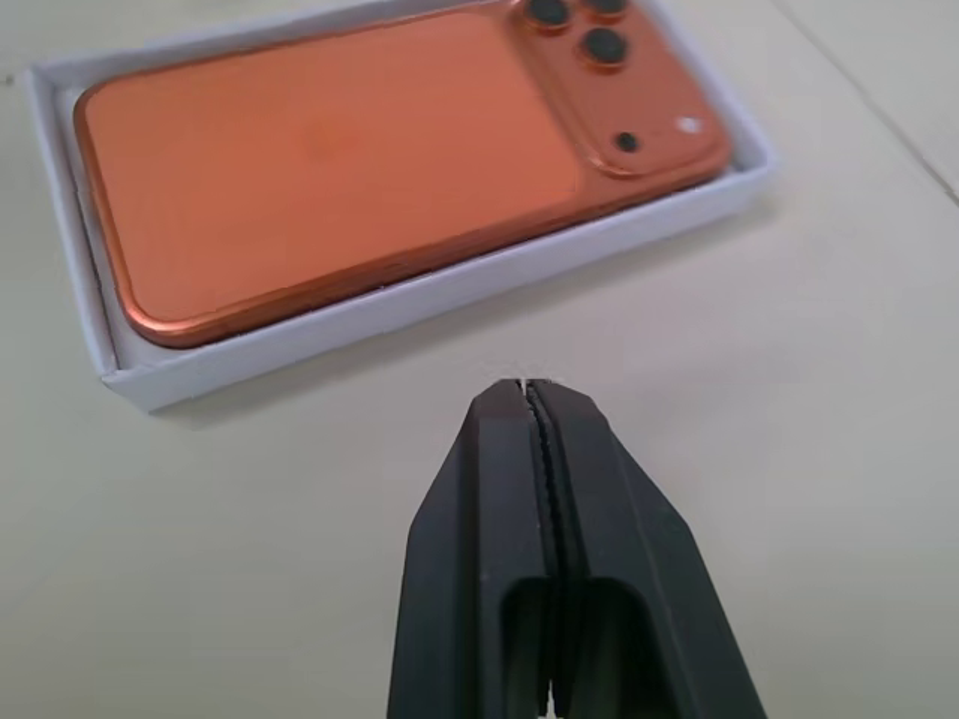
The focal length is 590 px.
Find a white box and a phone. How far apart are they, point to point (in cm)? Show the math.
White box: at (152, 375), depth ≈ 14.0 cm
Phone: at (541, 93), depth ≈ 18.5 cm
Offset in the image plane ≈ 13.1 cm
Depth offset = 18.5 - 14.0 = 4.5 cm
Total distance = sqrt(offset in the image plane^2 + depth offset^2) = sqrt(13.1^2 + 4.5^2) = 13.9 cm
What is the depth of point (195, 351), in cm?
14.1
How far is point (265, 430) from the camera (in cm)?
15.5
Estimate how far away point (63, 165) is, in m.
0.163
